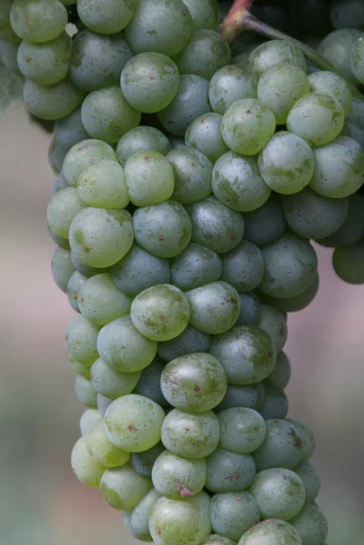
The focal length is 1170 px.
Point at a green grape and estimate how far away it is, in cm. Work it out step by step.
Location: (288, 267)
Edges: (277, 296), (300, 238)
Size in pixels = sqrt((300 - 277)**2 + (296 - 238)**2) = 62 px
Actual size ~ 1.5 cm
Distance = focal length * actual size / size in pixels = 1170 * 1.5 / 62 = 28.3 cm
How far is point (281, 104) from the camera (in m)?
0.255
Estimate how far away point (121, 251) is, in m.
0.256
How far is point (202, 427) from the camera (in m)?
0.254
